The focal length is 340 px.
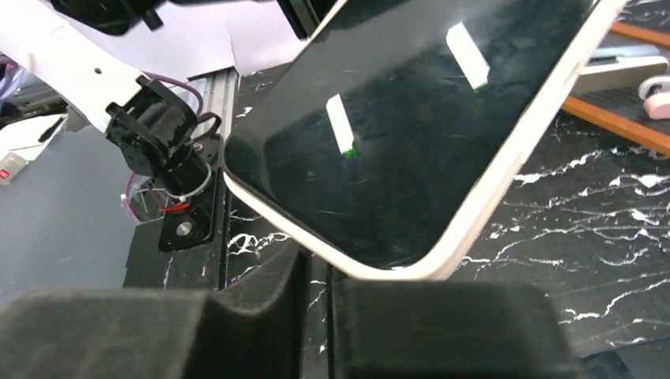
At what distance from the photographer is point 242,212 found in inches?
16.79

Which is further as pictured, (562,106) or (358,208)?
(562,106)

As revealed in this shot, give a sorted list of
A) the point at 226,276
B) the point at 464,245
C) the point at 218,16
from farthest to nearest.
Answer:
the point at 218,16 → the point at 226,276 → the point at 464,245

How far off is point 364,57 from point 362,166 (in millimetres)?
35

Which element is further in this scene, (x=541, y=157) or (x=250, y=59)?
(x=250, y=59)

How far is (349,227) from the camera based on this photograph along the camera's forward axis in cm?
7.3

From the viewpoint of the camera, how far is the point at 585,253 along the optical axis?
0.306 metres

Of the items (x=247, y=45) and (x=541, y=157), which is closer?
(x=541, y=157)

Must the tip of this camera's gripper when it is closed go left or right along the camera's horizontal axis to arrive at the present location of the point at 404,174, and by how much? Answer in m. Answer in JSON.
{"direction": "right", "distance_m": 0.022}

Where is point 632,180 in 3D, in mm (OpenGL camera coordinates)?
(299, 13, -341)

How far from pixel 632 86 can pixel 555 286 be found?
26.9cm

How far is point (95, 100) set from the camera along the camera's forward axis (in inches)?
13.27

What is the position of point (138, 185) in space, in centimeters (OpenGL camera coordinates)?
(-29.0, 1.0, -50.1)

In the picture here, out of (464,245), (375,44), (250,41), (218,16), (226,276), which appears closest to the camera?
(464,245)

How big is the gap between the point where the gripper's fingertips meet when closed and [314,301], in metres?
0.205

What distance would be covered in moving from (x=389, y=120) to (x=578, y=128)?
418 mm

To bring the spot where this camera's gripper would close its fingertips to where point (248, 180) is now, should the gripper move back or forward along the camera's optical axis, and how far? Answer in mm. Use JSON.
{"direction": "back", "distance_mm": 59}

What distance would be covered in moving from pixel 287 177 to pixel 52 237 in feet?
1.804

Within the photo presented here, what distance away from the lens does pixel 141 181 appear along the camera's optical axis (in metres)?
0.507

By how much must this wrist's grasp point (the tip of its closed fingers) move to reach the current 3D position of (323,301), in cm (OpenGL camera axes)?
(-0.4, -8.7, -18.2)

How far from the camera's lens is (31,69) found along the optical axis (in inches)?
12.67

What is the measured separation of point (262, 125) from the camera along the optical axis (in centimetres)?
9.7

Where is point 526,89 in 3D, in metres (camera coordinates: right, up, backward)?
(0.040, 0.022, -0.071)

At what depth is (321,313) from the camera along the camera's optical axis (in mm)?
323

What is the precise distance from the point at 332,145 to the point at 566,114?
1.442ft

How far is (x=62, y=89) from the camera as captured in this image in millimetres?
330

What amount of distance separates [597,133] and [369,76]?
0.413 meters
